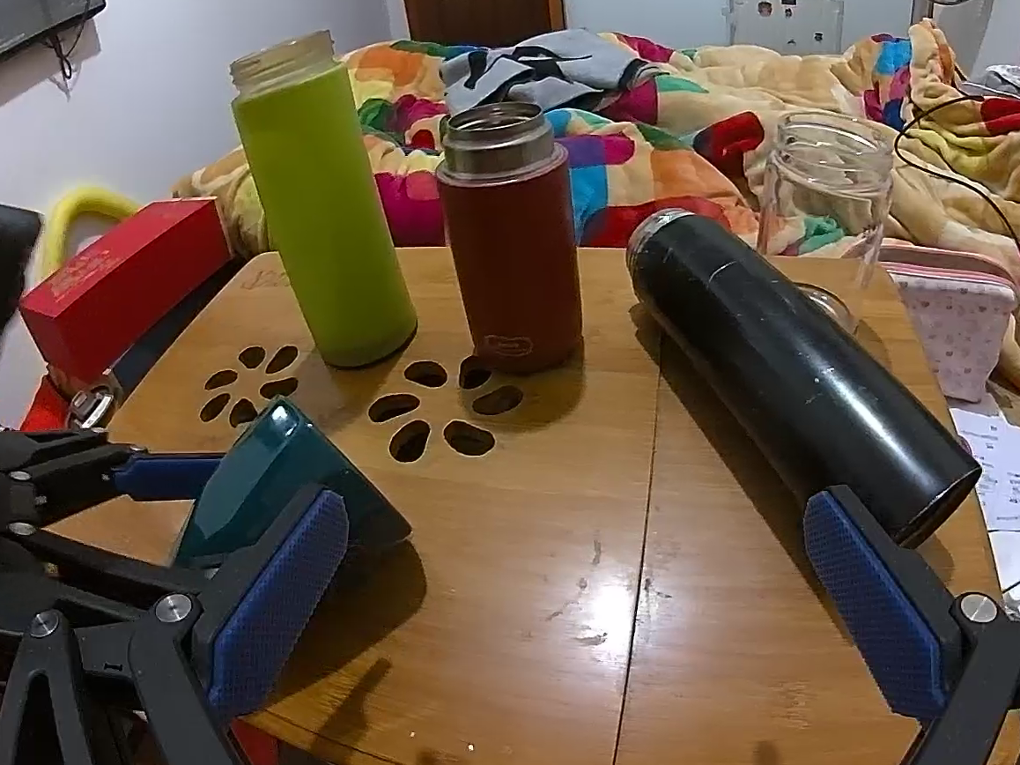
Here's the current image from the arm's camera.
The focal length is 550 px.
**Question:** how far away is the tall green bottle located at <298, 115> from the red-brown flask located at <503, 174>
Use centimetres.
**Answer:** around 10.2 cm

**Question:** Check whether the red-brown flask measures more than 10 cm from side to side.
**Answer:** no

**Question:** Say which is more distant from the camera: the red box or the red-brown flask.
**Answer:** the red box

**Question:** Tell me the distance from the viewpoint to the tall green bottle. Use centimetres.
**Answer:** around 21.1 cm

